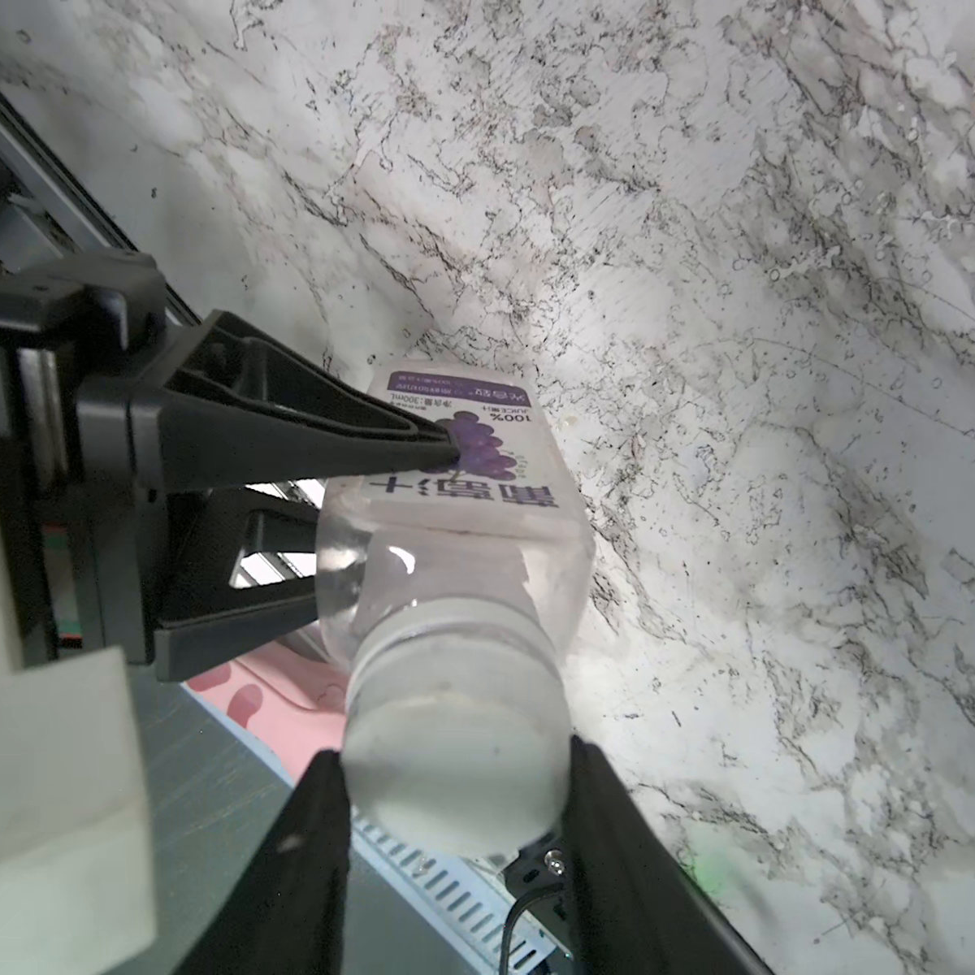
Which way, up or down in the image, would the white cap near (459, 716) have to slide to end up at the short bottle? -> up
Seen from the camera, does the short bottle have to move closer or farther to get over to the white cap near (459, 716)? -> closer
